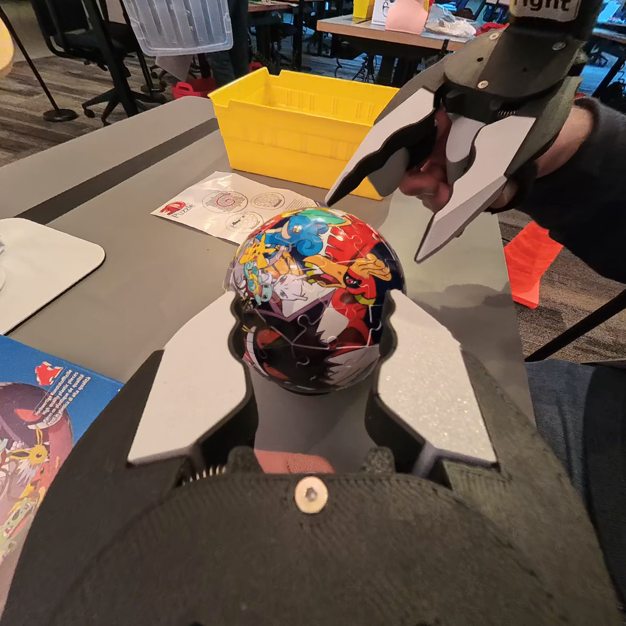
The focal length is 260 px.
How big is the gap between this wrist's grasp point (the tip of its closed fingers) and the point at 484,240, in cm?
35.8

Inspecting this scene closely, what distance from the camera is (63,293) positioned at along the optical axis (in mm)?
268

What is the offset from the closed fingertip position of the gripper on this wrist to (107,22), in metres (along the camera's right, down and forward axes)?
(-1.560, -2.193, 1.850)

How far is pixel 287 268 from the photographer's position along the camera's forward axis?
13.6 cm

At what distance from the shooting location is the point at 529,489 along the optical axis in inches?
2.09

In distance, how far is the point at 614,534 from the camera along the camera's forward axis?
0.19 m

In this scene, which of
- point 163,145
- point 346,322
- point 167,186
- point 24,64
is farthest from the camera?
point 24,64

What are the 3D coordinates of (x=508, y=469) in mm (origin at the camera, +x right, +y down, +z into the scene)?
(42, 34, 56)

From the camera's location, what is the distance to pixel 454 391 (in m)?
0.07

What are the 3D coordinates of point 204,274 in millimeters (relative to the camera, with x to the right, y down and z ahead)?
(-123, -44, 299)

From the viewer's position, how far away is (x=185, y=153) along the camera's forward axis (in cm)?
48.1

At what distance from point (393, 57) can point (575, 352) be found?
167.4 centimetres

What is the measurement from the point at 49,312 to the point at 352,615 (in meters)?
0.34

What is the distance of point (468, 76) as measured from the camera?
172 millimetres

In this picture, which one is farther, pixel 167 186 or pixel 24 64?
pixel 24 64

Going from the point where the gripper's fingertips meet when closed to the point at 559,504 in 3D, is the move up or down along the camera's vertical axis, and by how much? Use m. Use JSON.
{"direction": "down", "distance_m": 0.048}

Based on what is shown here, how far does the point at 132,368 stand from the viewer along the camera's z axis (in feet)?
0.73

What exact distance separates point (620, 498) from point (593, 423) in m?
0.07

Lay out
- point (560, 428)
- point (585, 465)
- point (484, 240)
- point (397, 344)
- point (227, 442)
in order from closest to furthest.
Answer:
point (227, 442)
point (397, 344)
point (585, 465)
point (560, 428)
point (484, 240)

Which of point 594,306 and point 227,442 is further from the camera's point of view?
point 594,306

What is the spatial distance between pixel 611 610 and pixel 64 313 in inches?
14.12

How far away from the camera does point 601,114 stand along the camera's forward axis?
0.21 m

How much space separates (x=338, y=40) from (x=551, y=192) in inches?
70.21

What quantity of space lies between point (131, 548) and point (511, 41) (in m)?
0.29

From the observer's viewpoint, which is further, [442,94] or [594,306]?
[594,306]

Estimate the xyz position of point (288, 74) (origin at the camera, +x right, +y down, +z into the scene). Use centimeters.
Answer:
(-4.6, -43.9, 48.4)

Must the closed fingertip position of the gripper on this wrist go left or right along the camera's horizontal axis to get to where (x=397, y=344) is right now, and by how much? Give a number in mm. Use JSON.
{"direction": "right", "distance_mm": 29}
